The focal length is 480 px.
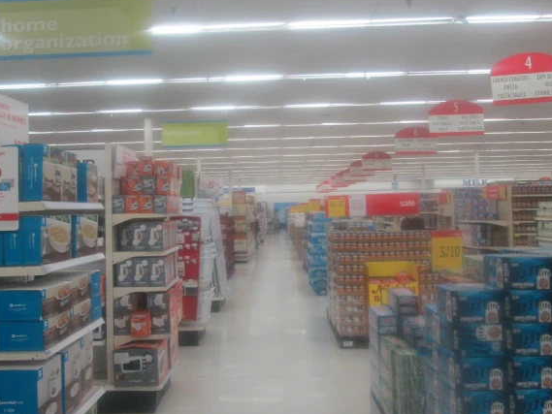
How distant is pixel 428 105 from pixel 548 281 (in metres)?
11.7

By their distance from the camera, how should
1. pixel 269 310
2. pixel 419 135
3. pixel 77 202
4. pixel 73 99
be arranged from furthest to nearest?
pixel 419 135 → pixel 73 99 → pixel 269 310 → pixel 77 202

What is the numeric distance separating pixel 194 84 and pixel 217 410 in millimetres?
7513

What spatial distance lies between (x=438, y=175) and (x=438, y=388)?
120ft

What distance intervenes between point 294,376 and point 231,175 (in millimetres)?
25760

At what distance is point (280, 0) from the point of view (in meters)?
6.26

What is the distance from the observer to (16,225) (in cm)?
238

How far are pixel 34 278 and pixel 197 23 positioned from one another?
5.02 meters

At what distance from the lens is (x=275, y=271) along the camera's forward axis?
13880 mm

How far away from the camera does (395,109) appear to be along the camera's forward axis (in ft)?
44.0

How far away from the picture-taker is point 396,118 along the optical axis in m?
14.8

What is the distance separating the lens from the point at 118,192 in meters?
4.54

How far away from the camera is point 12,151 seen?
2.36 metres

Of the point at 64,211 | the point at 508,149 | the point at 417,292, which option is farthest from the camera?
the point at 508,149

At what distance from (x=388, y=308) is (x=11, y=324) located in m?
2.63

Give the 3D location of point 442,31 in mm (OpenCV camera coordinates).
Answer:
(2608, -2758, 7632)

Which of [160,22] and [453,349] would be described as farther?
[160,22]

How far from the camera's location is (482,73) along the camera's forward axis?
10.1 m

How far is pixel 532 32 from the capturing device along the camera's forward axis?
778 centimetres

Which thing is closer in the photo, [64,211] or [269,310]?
[64,211]

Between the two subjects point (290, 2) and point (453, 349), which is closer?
point (453, 349)

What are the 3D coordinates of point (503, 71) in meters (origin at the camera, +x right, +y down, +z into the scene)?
(3.22, -1.93, 6.96)

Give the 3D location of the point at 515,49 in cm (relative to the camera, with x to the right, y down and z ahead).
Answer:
(418, -276, 860)
